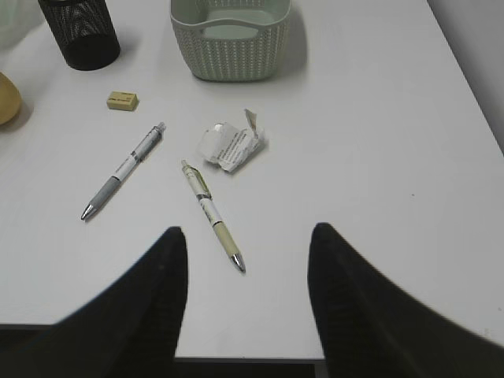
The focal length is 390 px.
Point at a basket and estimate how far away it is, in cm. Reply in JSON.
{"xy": [231, 39], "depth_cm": 45.8}
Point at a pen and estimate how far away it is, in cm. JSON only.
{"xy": [154, 135], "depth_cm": 45.0}
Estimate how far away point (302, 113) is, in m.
0.48
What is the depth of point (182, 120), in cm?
47.6
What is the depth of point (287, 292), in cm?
34.2
